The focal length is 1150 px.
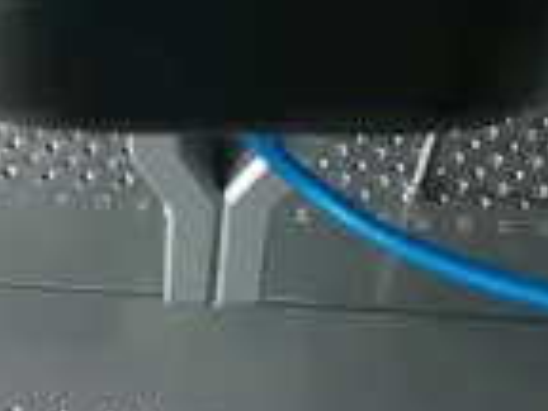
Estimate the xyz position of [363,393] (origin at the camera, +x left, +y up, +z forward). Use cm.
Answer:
(-3.9, -8.3, 51.6)

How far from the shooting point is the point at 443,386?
1.722ft

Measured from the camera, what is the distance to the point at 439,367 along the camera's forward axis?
0.531 meters

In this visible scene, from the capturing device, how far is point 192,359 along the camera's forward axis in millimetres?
517

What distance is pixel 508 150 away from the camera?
627 mm

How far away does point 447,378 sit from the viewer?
0.527m

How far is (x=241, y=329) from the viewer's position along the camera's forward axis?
0.531 m

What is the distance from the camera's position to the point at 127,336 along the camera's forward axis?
520 mm

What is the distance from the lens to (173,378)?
50.8 cm

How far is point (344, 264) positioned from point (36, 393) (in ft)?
0.533

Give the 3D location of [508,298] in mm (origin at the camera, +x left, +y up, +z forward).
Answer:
(-109, -44, 562)

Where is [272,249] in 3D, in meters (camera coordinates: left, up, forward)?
(0.001, -0.021, 0.564)

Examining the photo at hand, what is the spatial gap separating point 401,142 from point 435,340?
0.125m

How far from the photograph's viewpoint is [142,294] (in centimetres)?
53.7
